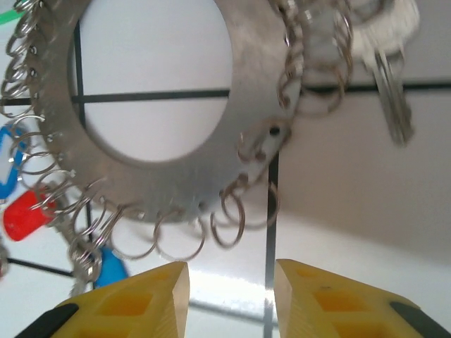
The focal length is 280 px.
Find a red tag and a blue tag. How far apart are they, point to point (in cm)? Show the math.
Red tag: pixel (22, 221), depth ≈ 16.8 cm
Blue tag: pixel (11, 172), depth ≈ 16.7 cm
Offset in the image plane ≈ 3.0 cm
Depth offset = 16.8 − 16.7 = 0.1 cm
Total distance = √(offset in the image plane² + depth offset²) = √(3.0² + 0.1²) = 3.0 cm
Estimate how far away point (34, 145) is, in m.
0.16
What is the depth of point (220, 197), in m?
0.12
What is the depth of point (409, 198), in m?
0.10
